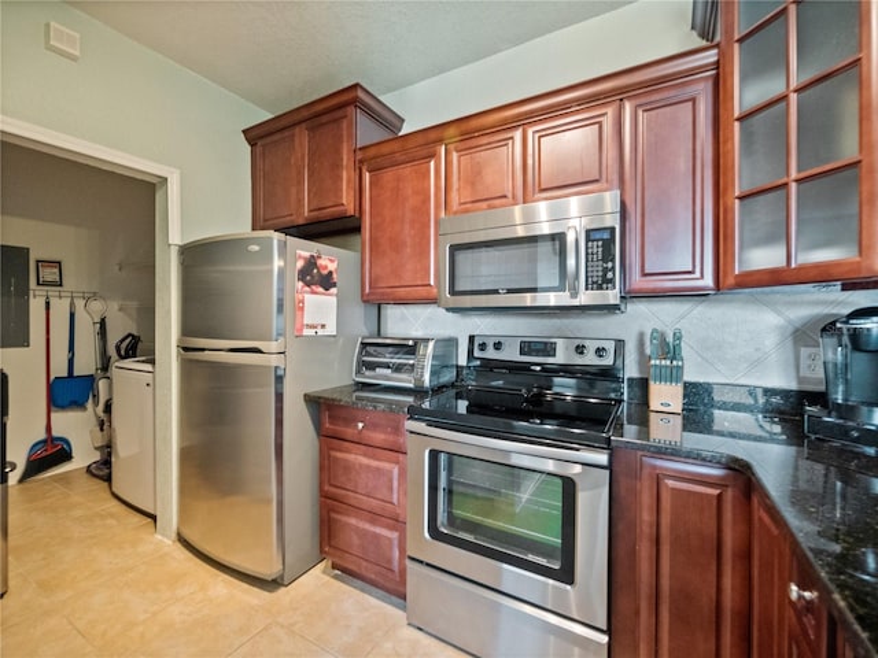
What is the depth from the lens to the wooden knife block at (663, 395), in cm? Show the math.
Edge pixels: (647, 397), (683, 397)
Actual size across the line of sight ≈ 13.9 cm
Apparent size = 683 - 647 = 36 px
Focal length ≈ 380 px
Depth = focal length * actual size / apparent size = 380 * 13.9 / 36 = 146.7 cm
